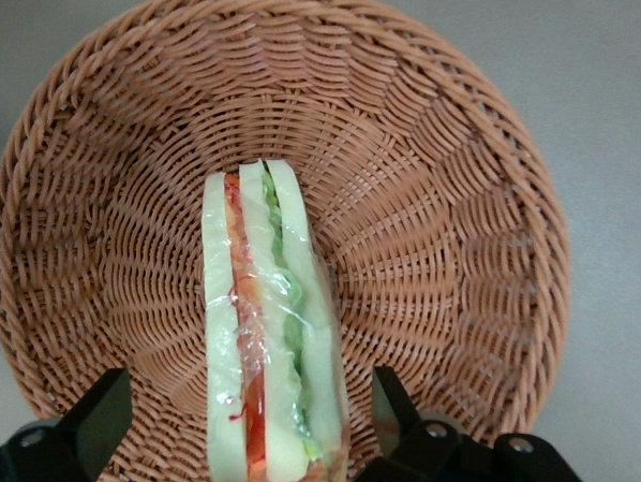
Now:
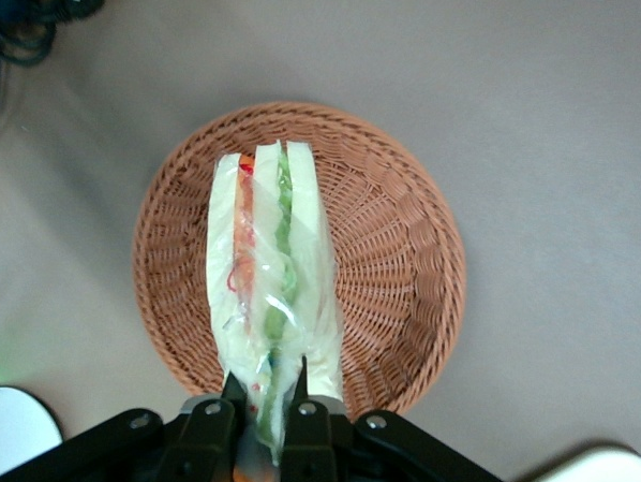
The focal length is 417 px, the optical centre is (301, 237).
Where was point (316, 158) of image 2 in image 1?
[301, 96]
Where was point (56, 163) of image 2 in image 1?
out of view
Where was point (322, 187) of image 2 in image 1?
[310, 141]
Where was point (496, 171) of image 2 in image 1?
[594, 110]
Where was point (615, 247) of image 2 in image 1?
out of view
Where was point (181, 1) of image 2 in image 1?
out of view
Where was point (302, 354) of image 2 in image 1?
moved
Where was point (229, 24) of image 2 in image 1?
out of view
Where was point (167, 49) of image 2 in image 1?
out of view
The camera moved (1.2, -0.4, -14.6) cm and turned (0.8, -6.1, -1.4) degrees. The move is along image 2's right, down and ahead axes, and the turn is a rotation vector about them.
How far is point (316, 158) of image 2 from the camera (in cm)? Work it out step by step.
Match in image 1: (301, 96)
Lens distortion: small
With the camera's turn undone = (301, 96) rotated by (-0.8, 6.1, 1.4) degrees = (349, 102)
Shift in y = 102 − 158 = -56 px
Pixels from centre = 102 − 237 = -135 px
Depth = (focal length × move down − pixels from centre × move ahead) ÷ shift = (417 × (-0.4) − (-135) × (-14.6)) ÷ (-56) = (-166.8 − 1971) ÷ (-56) = -2137.8 ÷ (-56) = 38.2 cm
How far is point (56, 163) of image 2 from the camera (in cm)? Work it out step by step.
Match in image 1: out of view, so can't triangulate
Depth by eye ≈ 46.2 cm
